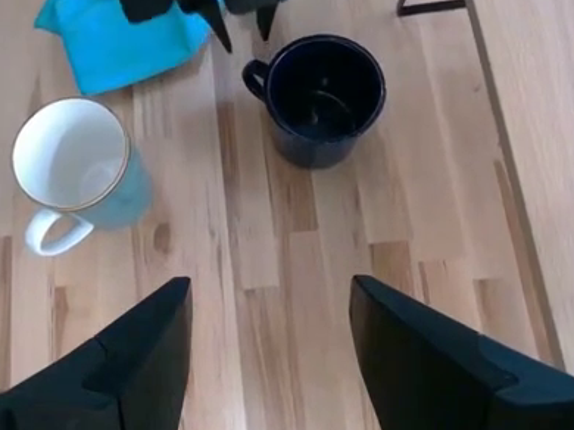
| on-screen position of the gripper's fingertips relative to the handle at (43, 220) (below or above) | below |
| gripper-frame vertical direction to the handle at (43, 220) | down |
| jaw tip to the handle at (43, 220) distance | 320 mm |
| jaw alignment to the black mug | 74 mm right, 7 mm up |
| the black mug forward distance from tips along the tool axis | 385 mm |
